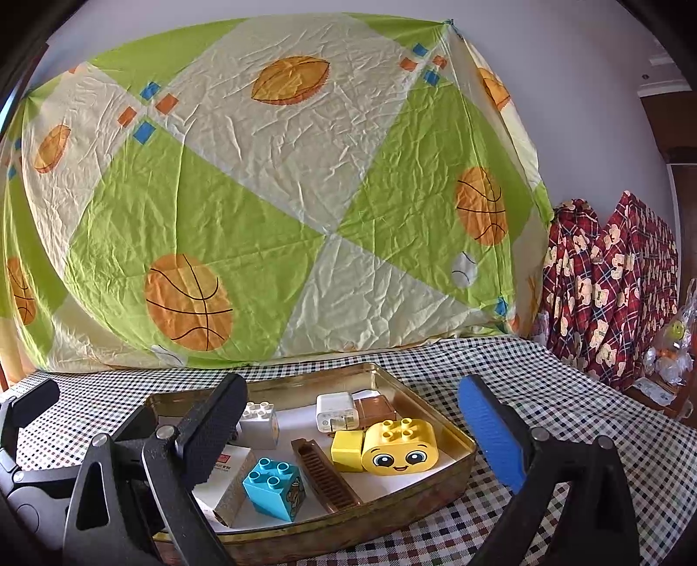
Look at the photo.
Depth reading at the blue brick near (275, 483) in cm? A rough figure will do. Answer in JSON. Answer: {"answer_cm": 14}
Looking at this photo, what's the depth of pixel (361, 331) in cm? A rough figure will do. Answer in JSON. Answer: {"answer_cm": 45}
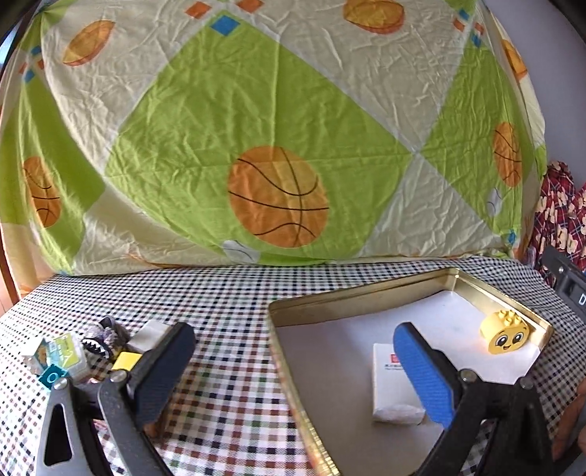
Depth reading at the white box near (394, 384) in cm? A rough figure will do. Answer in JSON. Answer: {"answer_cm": 15}
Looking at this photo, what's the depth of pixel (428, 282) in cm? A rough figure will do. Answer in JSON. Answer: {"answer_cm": 30}
